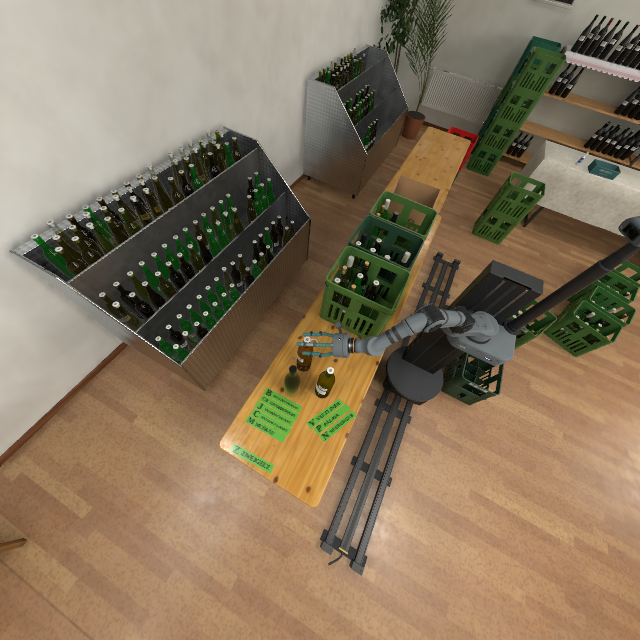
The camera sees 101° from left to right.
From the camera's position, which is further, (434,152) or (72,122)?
(434,152)

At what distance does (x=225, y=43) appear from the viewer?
1.704 metres

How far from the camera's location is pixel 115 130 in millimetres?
1382

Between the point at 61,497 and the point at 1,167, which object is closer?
the point at 1,167

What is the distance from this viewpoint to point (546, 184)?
300.3 centimetres

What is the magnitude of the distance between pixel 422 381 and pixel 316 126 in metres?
2.891

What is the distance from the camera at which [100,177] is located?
55.84 inches

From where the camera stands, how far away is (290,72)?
2.376 m

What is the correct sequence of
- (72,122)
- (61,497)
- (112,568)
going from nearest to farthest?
1. (72,122)
2. (112,568)
3. (61,497)

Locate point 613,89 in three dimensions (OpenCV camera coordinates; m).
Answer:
(3.929, -3.085, 3.495)

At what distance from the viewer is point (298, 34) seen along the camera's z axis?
225.0cm

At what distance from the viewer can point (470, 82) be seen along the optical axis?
398.8 cm

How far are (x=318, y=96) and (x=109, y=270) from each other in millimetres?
2648

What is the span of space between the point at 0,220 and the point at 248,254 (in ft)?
4.084

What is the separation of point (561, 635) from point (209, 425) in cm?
246.3

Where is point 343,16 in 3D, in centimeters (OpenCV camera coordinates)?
(24.3, -314.3, 270.4)

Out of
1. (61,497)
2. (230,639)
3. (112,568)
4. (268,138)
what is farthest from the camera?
(268,138)

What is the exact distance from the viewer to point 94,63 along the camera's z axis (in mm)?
1193

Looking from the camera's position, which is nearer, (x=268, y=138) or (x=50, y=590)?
(x=50, y=590)

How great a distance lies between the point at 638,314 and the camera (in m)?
2.880

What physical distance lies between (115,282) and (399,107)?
422.6cm

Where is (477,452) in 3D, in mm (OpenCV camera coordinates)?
(1189, 1001, 1972)

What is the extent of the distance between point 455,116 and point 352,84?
256.0 centimetres
